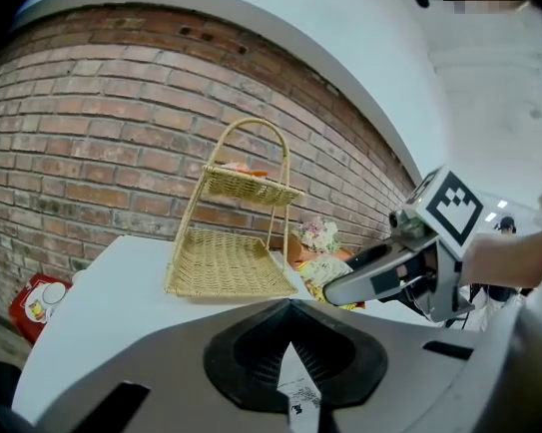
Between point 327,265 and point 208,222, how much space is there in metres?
0.389

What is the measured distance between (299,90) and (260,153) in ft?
0.924

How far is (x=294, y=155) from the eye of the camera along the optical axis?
19.84 inches

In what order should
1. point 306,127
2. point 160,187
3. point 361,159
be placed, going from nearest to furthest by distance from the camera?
point 160,187
point 306,127
point 361,159

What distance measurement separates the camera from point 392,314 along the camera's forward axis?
0.921ft

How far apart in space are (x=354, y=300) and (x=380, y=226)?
3.375ft

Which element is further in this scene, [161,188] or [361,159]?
[361,159]

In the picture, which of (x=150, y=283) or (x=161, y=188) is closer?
(x=150, y=283)

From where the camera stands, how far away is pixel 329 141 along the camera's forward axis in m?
0.547

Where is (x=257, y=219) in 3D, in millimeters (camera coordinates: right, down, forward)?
(-47, 11, 508)

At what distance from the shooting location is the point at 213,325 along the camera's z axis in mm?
64

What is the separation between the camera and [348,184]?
2.127 ft

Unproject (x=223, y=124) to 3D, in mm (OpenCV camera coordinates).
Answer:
(-139, -263, 392)

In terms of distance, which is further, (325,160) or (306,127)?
(325,160)

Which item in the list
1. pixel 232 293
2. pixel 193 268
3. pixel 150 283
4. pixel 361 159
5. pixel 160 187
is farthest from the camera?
pixel 361 159

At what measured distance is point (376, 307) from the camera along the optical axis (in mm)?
310

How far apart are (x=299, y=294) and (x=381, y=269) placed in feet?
0.850

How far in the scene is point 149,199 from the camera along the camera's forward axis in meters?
0.360

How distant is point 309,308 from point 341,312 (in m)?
0.020

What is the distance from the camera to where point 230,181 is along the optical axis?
0.665 ft

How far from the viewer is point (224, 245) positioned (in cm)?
41.5

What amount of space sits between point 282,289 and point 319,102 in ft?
2.096

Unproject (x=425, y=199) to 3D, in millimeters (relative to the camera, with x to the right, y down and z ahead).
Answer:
(130, -18, 90)
